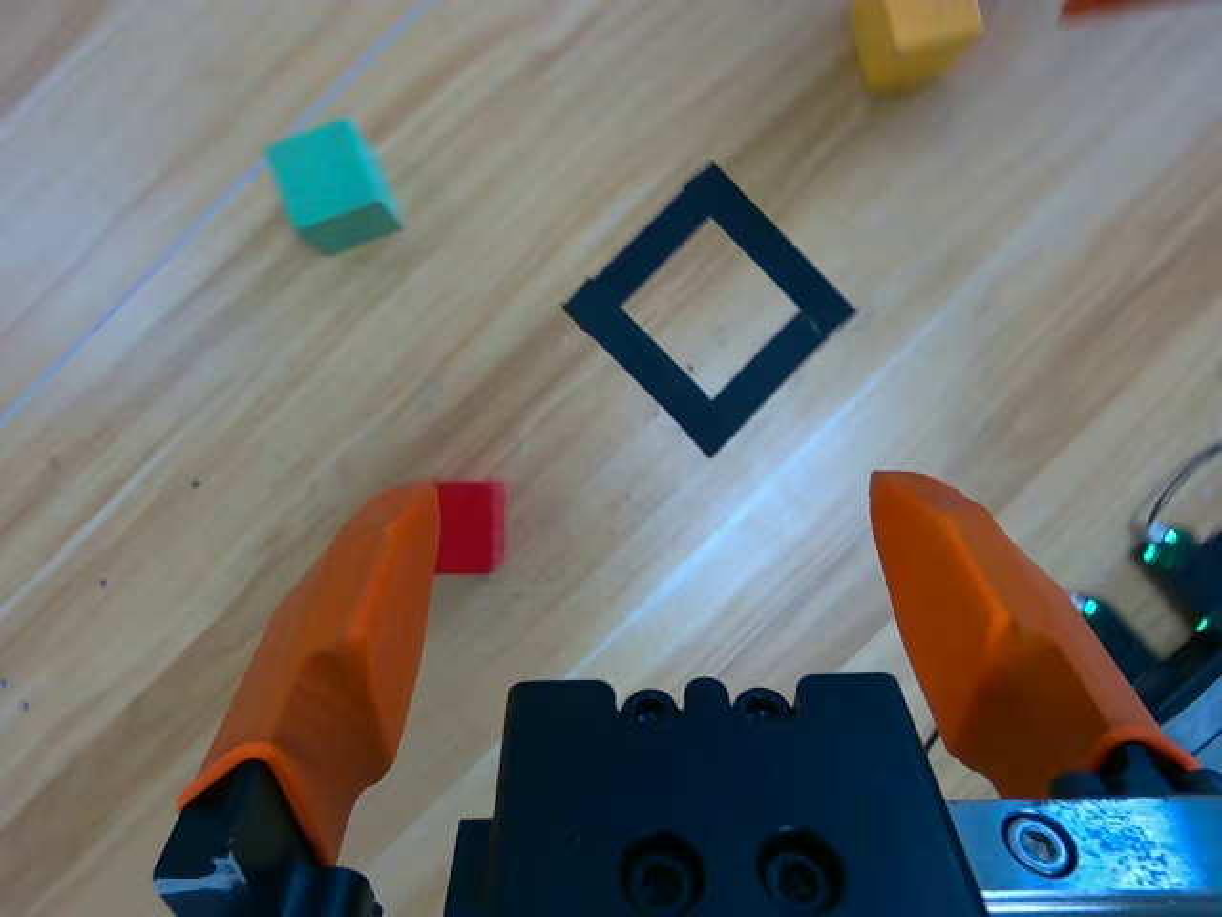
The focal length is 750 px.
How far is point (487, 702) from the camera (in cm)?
36.7
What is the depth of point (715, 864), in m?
0.063
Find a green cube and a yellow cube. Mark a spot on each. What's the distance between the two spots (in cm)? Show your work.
Green cube: at (335, 186), depth ~ 32.4 cm
Yellow cube: at (915, 35), depth ~ 32.5 cm
Gap in the image plane ~ 26.1 cm
Depth gap = 32.5 - 32.4 = 0.1 cm
Total distance = sqrt(gap in the image plane**2 + depth gap**2) = sqrt(26.1**2 + 0.1**2) = 26.1 cm
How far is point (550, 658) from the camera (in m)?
0.367
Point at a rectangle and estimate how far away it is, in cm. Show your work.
Pixel: (640, 375)
Edge pixels: (638, 235), (784, 383)
Size in pixels = sqrt((784 - 638)**2 + (383 - 235)**2) = 208 px
Physical size ~ 10.1 cm
Depth = focal length * physical size / size in pixels = 750 * 10.1 / 208 = 36.4 cm
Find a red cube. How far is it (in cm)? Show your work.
Pixel: (468, 526)
Edge pixels: (469, 482), (469, 574)
Size in pixels = 574 - 482 = 92 px
Physical size ~ 4.0 cm
Depth = focal length * physical size / size in pixels = 750 * 4.0 / 92 = 32.6 cm
